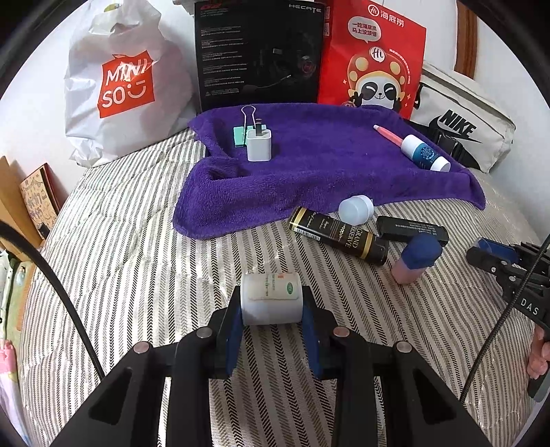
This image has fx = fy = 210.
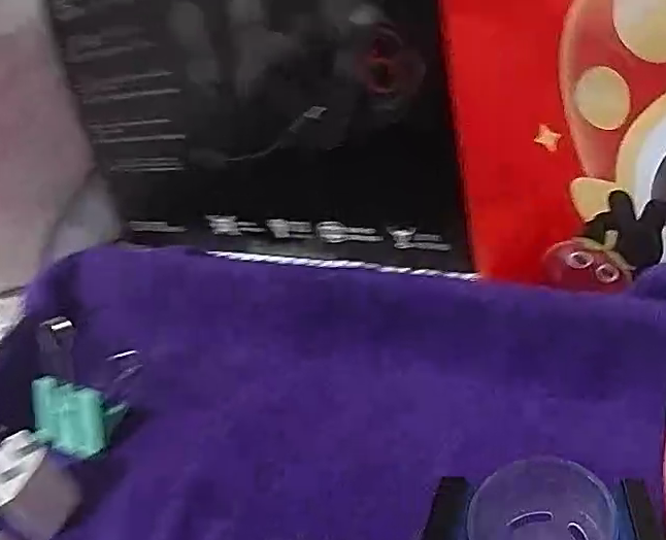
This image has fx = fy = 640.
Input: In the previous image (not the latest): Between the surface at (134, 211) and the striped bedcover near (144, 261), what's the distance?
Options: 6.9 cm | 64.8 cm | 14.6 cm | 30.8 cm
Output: 6.9 cm
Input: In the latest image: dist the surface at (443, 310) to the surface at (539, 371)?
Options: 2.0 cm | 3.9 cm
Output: 3.9 cm
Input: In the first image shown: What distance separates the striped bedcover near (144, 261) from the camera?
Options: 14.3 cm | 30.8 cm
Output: 14.3 cm
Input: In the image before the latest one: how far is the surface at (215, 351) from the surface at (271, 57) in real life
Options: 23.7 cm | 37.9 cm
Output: 37.9 cm
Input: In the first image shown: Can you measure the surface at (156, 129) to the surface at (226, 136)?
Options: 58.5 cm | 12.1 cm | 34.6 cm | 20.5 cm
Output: 12.1 cm
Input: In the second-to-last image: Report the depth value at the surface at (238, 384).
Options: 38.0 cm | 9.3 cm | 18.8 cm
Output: 9.3 cm
